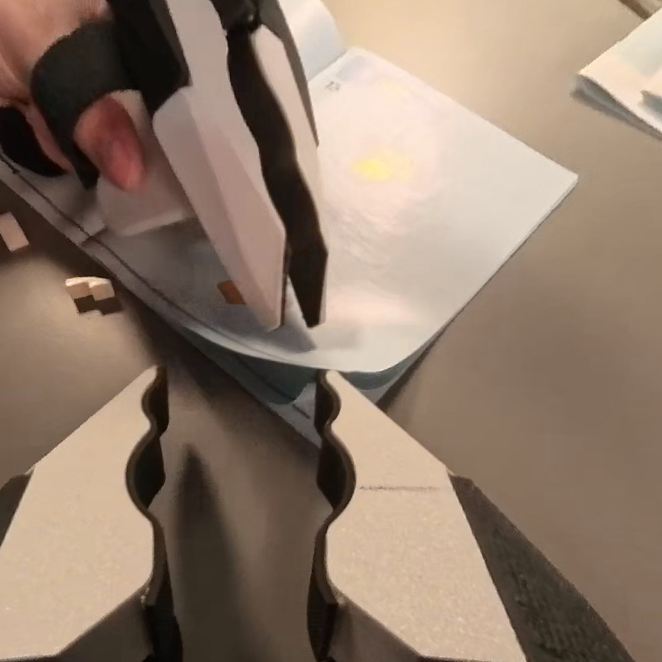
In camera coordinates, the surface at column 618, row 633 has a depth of 0.15 meters.
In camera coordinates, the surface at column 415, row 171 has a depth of 0.24 meters.
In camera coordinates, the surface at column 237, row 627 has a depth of 0.13 meters.
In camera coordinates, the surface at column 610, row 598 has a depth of 0.15 meters.
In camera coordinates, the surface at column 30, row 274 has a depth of 0.18 meters.
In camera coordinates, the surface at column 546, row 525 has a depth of 0.16 meters.
